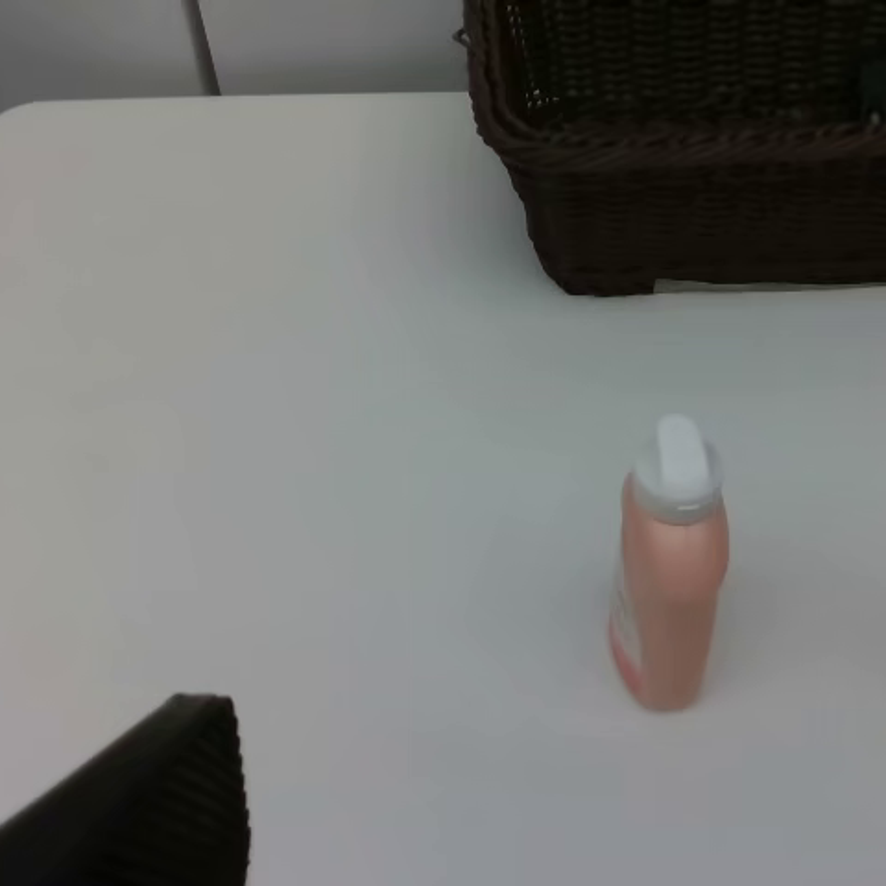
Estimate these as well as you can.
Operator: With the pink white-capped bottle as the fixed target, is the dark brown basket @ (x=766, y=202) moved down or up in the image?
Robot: Down
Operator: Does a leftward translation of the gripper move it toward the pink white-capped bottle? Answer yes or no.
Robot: No
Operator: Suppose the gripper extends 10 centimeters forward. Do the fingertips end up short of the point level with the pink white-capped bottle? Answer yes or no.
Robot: Yes
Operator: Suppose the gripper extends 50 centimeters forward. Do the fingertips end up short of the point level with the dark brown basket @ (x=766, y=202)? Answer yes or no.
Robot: No
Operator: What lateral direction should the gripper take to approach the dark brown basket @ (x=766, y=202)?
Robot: Right
